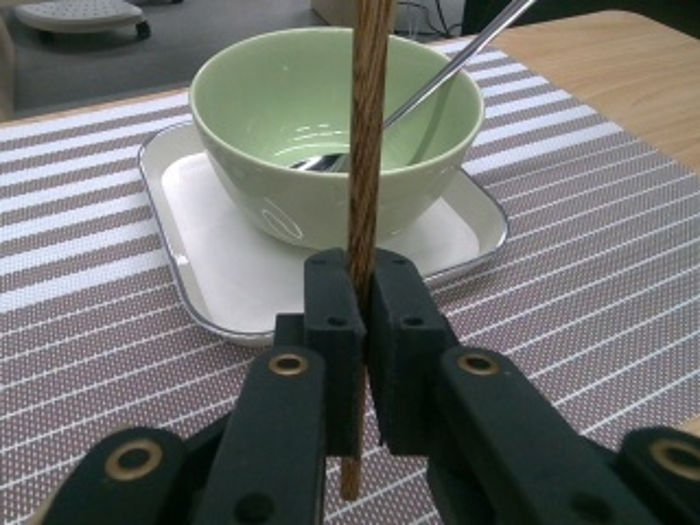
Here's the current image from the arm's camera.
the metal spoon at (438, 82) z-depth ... 0.219 meters
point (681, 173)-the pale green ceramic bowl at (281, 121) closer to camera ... the pale green ceramic bowl at (281, 121)
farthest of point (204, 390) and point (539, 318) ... point (539, 318)
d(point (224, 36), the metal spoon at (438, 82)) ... 1.700 meters
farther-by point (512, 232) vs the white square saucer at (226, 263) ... 0.034 meters
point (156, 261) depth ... 0.214 meters
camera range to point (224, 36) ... 1.671 meters
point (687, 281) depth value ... 0.237 meters
